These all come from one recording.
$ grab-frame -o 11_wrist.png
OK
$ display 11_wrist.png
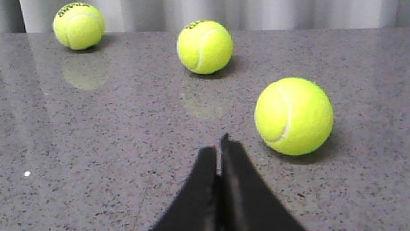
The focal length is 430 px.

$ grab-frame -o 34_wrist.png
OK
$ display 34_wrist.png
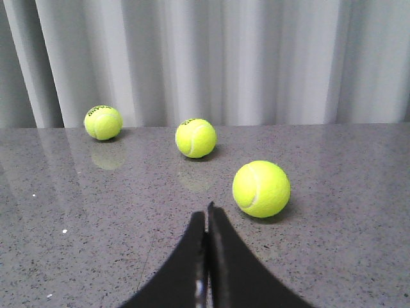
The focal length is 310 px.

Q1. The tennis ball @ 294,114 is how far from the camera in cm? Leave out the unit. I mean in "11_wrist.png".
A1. 35.1

